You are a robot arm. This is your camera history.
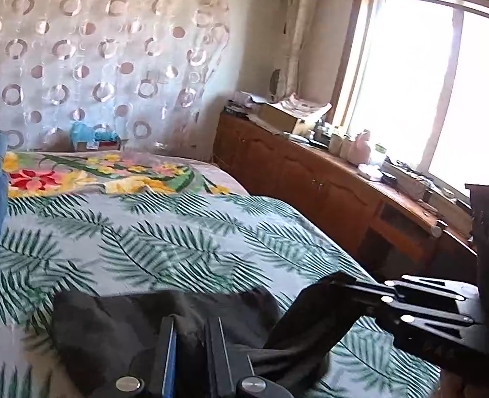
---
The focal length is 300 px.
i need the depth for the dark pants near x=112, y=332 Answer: 0.20 m
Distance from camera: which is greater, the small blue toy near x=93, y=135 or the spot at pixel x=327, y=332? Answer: the small blue toy near x=93, y=135
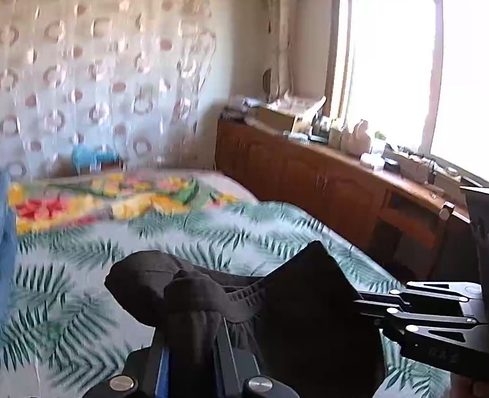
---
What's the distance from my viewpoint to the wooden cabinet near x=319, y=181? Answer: 1.74 m
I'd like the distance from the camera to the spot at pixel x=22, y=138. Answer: 1.62 m
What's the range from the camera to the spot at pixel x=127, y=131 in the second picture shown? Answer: 2.07 m
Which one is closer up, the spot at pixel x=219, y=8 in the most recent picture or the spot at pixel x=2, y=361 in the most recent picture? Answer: the spot at pixel x=2, y=361 in the most recent picture
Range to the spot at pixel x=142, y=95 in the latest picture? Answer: 2.04 m
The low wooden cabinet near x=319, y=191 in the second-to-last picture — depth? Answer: 1.72 m
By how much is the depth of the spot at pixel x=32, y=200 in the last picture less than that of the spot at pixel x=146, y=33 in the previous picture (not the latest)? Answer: 0.83 m
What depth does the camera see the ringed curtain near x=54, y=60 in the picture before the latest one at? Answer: 1.57 m
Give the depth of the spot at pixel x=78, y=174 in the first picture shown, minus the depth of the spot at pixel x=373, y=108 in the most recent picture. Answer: -0.83 m
